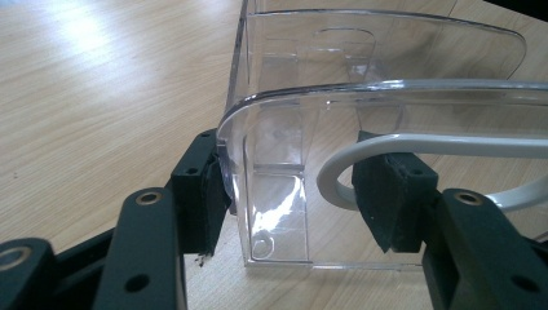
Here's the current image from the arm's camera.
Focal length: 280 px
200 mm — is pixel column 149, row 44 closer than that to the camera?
nope
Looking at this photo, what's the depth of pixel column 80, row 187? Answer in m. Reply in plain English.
Pixel column 80, row 187 is at a depth of 0.209 m.
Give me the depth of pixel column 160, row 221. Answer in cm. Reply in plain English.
Pixel column 160, row 221 lies at roughly 6.7 cm from the camera.
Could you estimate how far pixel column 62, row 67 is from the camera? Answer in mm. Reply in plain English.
The distance from the camera to pixel column 62, row 67 is 292 mm.
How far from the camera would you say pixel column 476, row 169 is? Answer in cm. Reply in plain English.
Pixel column 476, row 169 is at a depth of 23.8 cm.
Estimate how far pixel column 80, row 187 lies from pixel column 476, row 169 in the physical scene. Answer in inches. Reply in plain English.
A string stretched from pixel column 476, row 169 to pixel column 80, row 187 would measure 12.6 in.
